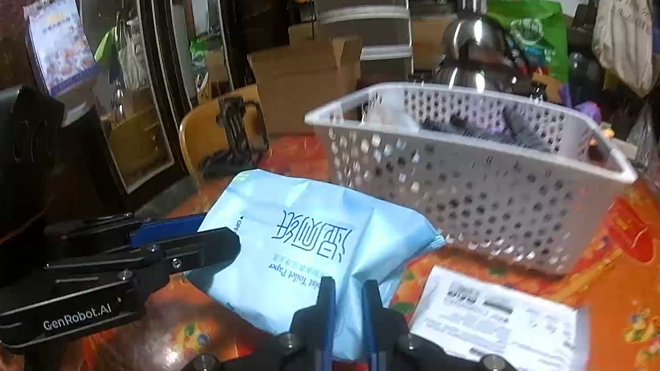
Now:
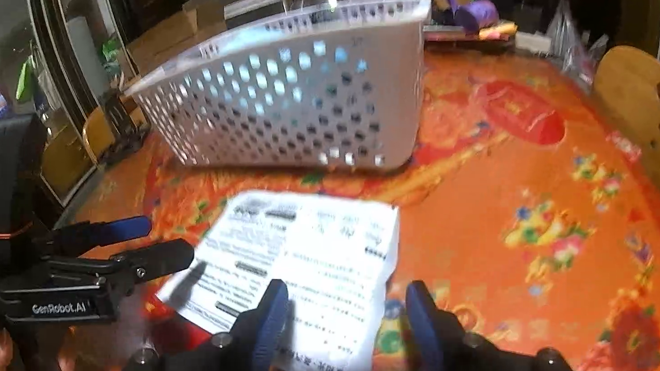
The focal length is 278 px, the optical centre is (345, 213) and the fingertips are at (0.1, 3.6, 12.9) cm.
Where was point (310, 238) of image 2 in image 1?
[528, 332]
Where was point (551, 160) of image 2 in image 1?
[648, 275]
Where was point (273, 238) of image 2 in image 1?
[499, 328]
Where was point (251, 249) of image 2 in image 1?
[480, 336]
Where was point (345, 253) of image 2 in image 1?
[554, 346]
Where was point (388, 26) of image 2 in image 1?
[609, 178]
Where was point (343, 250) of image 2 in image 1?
[551, 343]
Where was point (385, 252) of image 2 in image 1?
[574, 344]
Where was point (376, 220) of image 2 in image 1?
[567, 320]
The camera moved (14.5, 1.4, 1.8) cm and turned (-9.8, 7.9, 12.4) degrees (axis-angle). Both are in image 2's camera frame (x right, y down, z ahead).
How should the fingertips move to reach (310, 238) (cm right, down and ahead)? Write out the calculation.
Same point in image 1: (528, 332)
Lens distortion: too large to triangulate
Depth: about 16.9 cm
Right of the camera = (x - centre x) * depth / focal length = (310 - 345) * 16.9 / 278 = -2.1 cm
Down from the camera = (y - centre y) * depth / focal length = (238 - 213) * 16.9 / 278 = 1.5 cm
Offset = (right, down, depth) - fingertips = (-2.1, 1.5, 16.9) - (0.1, 3.6, 12.9) = (-2.2, -2.1, 4.0) cm
Would closing now pinch that exact spot? no
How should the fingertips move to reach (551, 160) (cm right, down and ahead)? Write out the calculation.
Same point in image 1: (648, 275)
Lens distortion: too large to triangulate
Depth: about 20.3 cm
Right of the camera: about 19.2 cm
Down from the camera: about -5.0 cm
Offset = (right, down, depth) - fingertips = (19.2, -5.0, 20.3) - (0.1, 3.6, 12.9) = (19.1, -8.6, 7.4) cm
Would closing now pinch that exact spot? no
